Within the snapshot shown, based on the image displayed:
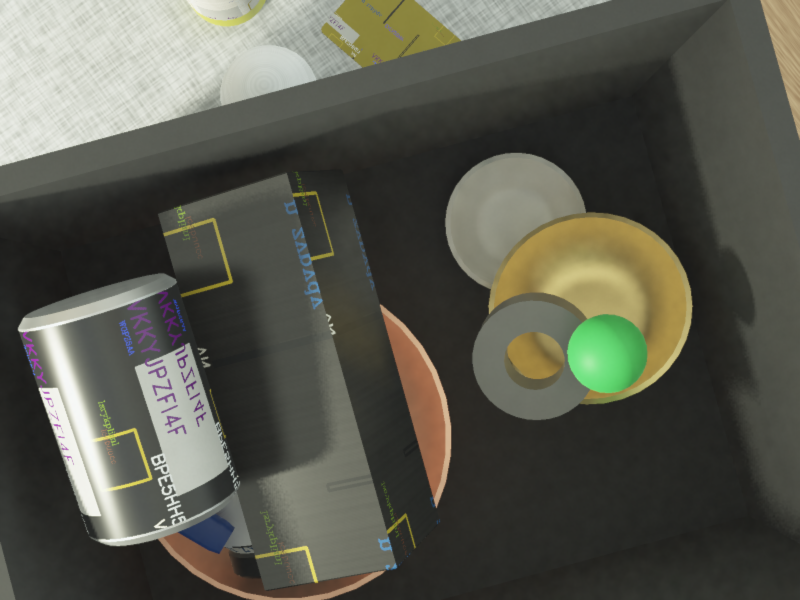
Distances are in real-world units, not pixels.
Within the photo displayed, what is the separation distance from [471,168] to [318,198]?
188 mm

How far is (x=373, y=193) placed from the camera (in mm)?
727

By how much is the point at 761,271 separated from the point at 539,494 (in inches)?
8.84

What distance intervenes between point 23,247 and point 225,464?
8.12 inches

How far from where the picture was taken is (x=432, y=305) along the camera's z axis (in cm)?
72.5

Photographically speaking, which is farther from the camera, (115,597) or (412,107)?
(115,597)

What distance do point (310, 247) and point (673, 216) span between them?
270 mm

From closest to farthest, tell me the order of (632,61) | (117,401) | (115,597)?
(117,401)
(632,61)
(115,597)

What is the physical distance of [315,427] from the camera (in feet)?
1.794

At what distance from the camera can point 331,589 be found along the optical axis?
2.193ft

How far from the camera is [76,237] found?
689mm

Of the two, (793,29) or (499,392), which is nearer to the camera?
(499,392)

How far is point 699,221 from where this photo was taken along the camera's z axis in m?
0.654

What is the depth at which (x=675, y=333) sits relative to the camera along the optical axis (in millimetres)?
639

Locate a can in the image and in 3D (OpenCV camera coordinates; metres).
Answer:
[131,409], at (-0.117, 0.048, 0.504)

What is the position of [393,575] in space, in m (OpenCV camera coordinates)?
(-0.004, 0.173, 0.722)

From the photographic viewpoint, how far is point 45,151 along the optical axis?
2.398ft

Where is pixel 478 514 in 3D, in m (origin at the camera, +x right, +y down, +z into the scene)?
(0.049, 0.135, 0.722)
